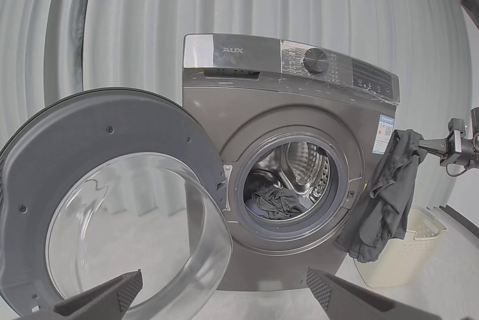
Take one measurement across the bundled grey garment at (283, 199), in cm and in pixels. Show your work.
Real size ≈ 14.5 cm
Edge pixels: (262, 210), (296, 194)
Size in the image = sqrt((296 - 262)^2 + (210 - 194)^2) = 38 px
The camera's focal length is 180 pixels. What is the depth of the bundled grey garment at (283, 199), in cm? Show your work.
Distance = focal length * real size / size in the image = 180 * 14.5 / 38 = 68.7 cm
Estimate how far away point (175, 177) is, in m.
0.287
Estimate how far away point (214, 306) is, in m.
0.597
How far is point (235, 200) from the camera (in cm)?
48.4
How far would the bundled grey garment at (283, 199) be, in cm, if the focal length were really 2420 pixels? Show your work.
Distance = focal length * real size / size in the image = 2420 * 14.5 / 38 = 923.4 cm
